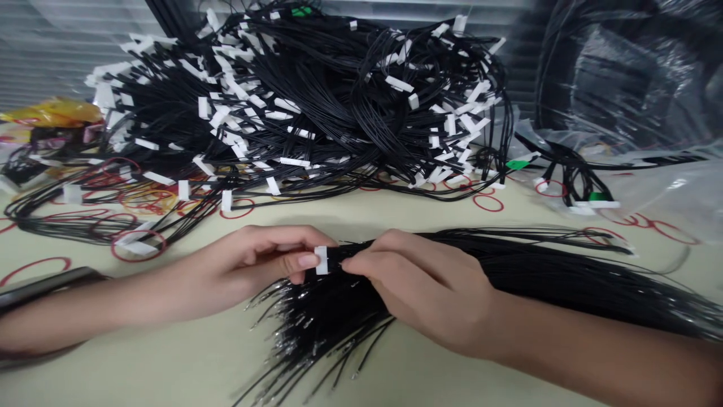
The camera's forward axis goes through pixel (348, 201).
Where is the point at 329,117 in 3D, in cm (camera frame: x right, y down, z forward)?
(-2.2, -13.2, 20.9)

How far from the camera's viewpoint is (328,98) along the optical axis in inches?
8.15

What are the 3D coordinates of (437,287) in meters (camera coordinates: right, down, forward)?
(0.039, 0.049, 0.078)

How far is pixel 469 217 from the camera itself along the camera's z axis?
20.8cm

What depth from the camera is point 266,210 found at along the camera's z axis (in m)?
0.203

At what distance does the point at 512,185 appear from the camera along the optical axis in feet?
0.844

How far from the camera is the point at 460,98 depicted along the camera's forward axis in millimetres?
220

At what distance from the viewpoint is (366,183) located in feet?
0.743

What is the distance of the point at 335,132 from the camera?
21.3 cm

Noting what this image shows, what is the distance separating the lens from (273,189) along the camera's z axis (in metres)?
0.200

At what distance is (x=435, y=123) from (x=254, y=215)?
26.7 centimetres

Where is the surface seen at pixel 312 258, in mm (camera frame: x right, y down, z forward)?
(-24, 52, 123)

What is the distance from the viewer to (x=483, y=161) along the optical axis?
0.291 metres

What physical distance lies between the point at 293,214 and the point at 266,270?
9.3cm
